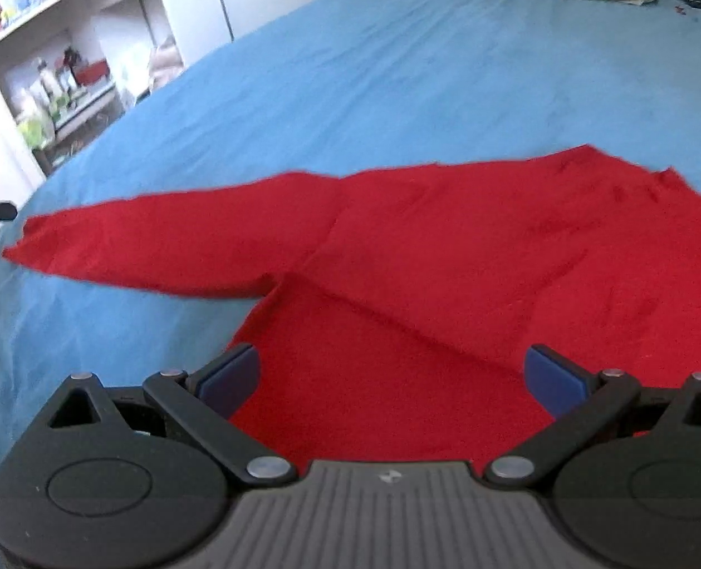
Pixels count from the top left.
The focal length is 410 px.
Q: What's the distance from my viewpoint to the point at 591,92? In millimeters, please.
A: 461
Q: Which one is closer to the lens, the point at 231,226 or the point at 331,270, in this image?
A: point at 331,270
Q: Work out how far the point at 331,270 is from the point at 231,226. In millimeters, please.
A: 125
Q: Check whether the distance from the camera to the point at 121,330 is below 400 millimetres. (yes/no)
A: yes
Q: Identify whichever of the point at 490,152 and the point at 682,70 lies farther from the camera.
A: point at 682,70
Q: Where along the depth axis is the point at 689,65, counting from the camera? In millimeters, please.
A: 497
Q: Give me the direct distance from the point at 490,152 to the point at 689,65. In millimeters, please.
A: 564
